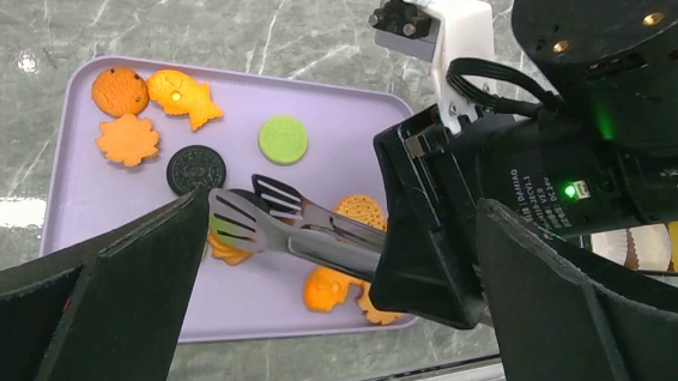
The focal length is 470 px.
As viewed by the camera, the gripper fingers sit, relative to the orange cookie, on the right.
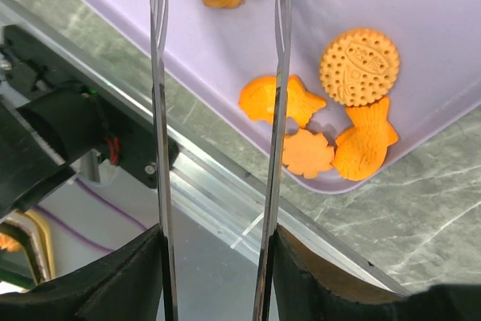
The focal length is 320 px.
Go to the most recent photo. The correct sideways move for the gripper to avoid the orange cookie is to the left.
